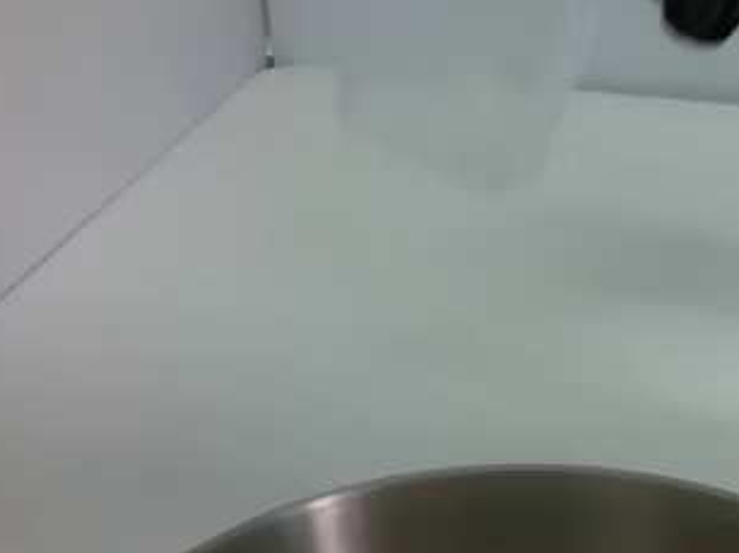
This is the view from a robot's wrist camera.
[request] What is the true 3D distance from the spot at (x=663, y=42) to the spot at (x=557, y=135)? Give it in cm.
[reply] 8.2 cm or so.
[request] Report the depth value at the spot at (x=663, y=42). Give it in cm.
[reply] 78.2 cm, roughly.
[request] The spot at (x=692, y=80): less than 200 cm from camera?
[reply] Yep
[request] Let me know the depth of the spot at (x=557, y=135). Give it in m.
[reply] Roughly 0.756 m from the viewpoint.
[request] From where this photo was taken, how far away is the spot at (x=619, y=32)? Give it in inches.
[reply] The camera is 31.1 in from the spot at (x=619, y=32).
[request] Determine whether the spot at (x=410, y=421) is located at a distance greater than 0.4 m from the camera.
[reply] Yep
